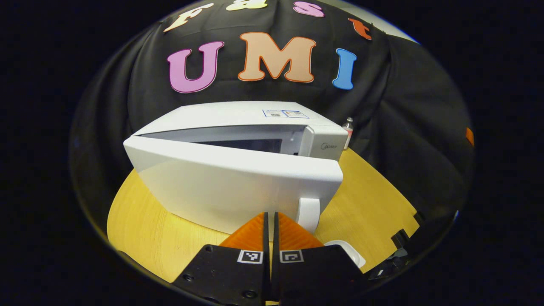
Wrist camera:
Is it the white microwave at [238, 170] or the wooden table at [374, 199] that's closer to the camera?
The white microwave.

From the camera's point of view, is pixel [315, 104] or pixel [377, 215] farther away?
Pixel [315, 104].

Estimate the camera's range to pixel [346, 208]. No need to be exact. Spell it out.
Thirty-one centimetres.

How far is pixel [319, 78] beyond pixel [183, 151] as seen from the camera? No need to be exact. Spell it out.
Forty centimetres.

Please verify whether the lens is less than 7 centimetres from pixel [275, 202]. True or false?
False.

